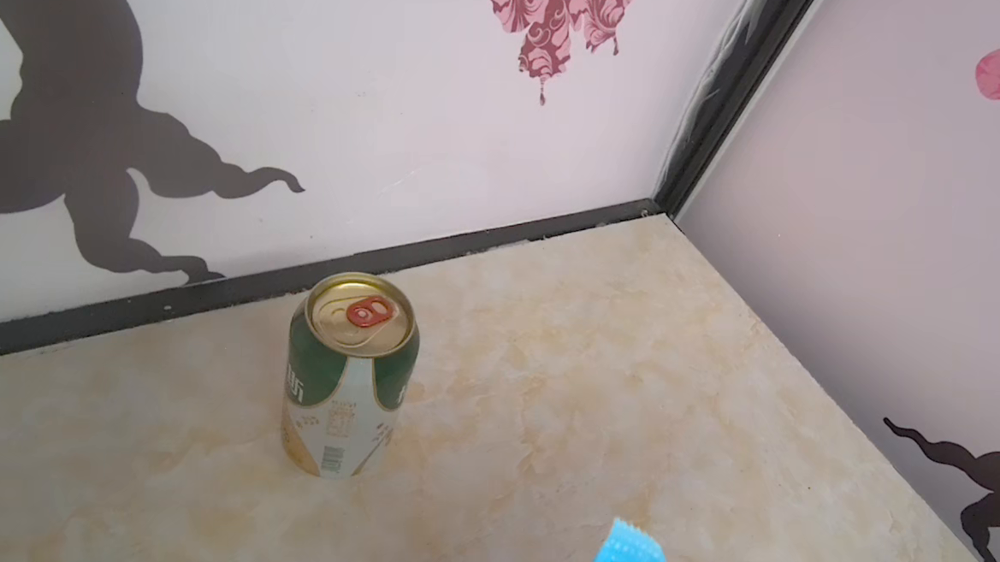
[request] I'm wondering whether the can is less wide than 0.09 metres.
[reply] Yep
[request] What's the distance from my viewpoint to the can?
[reply] Its depth is about 0.290 metres.
[request] Whats the length of the can
[reply] 0.115 metres, roughly.
